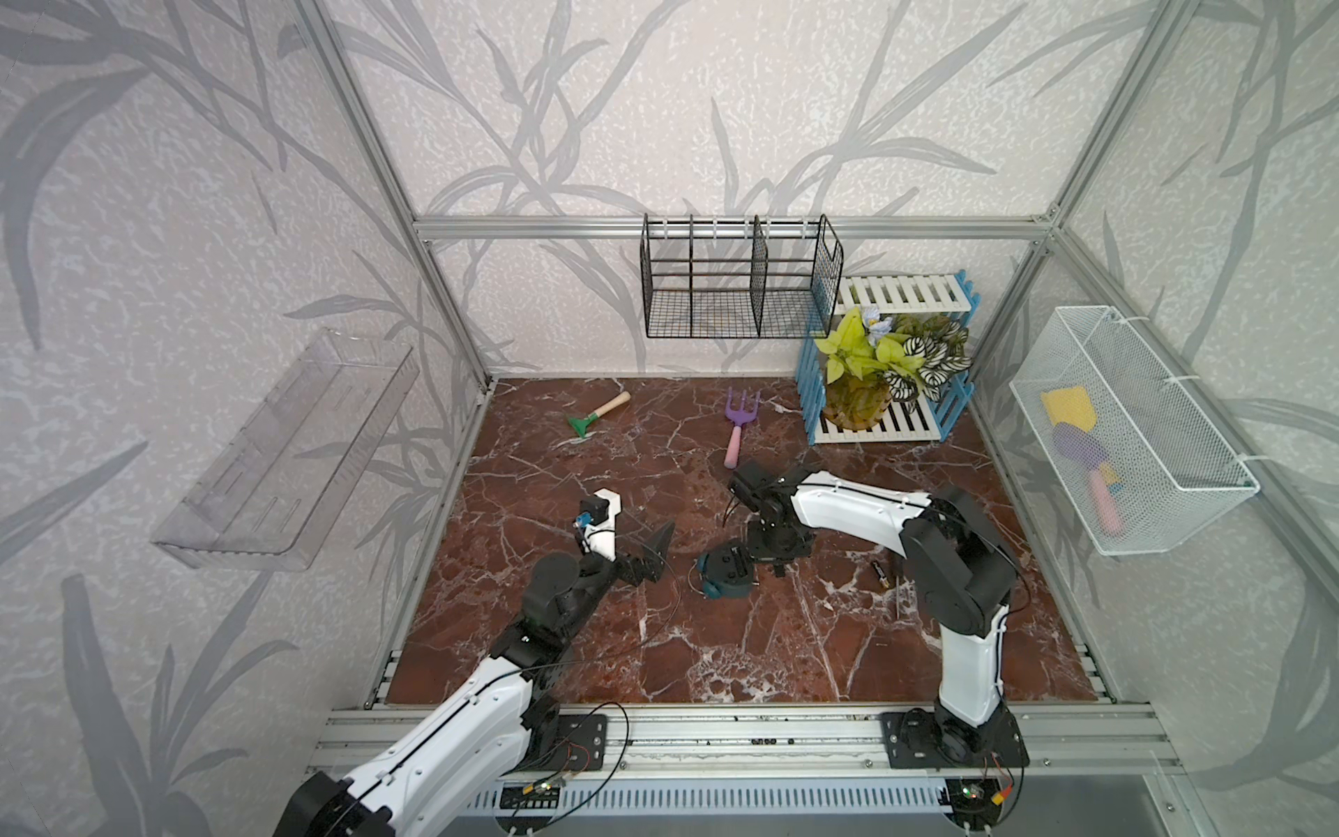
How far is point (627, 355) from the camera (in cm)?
123.2
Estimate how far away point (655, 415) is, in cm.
115.8
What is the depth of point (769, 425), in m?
1.14
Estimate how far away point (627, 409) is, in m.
1.18
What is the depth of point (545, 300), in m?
1.11
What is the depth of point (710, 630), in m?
0.86
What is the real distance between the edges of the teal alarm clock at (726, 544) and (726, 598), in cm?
9.0
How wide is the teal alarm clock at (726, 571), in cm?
10.0
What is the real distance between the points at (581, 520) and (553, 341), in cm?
65.8
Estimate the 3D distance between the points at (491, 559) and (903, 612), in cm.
73.8
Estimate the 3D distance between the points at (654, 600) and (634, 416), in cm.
42.3
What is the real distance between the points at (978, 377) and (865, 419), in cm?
35.1
